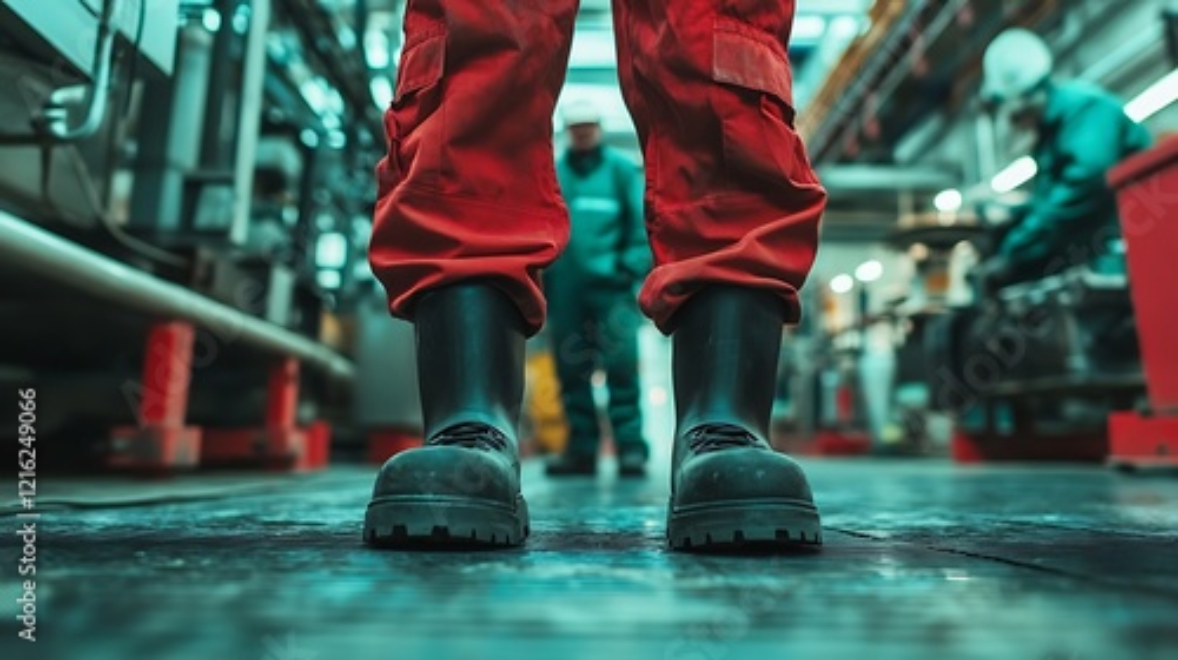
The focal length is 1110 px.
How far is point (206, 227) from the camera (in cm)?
203.8
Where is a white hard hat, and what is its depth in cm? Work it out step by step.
Position in the image: (1014, 64)
Endpoints: (988, 100), (1037, 36)
Apparent span = √((1037 - 988)² + (100 - 36)²) = 81 px
Real span ≈ 22.5 cm
Depth = focal length × real span / apparent span = 1110 × 22.5 / 81 = 308.3 cm
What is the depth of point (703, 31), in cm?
103.7
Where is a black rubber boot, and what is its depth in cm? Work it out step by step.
Position in the image: (460, 430)
Endpoints: (441, 543), (481, 284)
Apparent span = √((481 - 441)² + (543 - 284)²) = 262 px
Real span ≈ 23.8 cm
Depth = focal length × real span / apparent span = 1110 × 23.8 / 262 = 100.8 cm
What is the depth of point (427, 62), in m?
1.04
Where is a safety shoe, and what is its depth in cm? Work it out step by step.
Position in the image: (731, 430)
Endpoints: (719, 288), (743, 545)
Apparent span = √((743 - 719)² + (545 - 288)²) = 258 px
Real span ≈ 23.5 cm
Depth = focal length × real span / apparent span = 1110 × 23.5 / 258 = 101.1 cm
